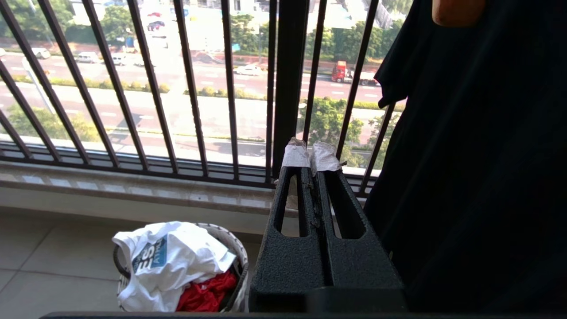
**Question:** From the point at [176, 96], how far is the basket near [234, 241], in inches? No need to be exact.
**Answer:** The estimated distance from the basket near [234, 241] to the point at [176, 96] is 21 inches.

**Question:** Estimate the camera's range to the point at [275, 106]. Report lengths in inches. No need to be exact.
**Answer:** From the viewpoint of this photo, the point at [275, 106] is 38 inches away.

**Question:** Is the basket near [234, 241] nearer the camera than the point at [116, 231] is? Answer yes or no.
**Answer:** yes

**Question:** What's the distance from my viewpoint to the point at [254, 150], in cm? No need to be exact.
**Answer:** The range from the camera to the point at [254, 150] is 115 centimeters.

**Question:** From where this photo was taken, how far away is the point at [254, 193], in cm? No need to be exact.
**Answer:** The range from the camera to the point at [254, 193] is 119 centimeters.

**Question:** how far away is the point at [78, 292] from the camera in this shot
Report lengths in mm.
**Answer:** In this image, the depth of the point at [78, 292] is roughly 1133 millimeters.

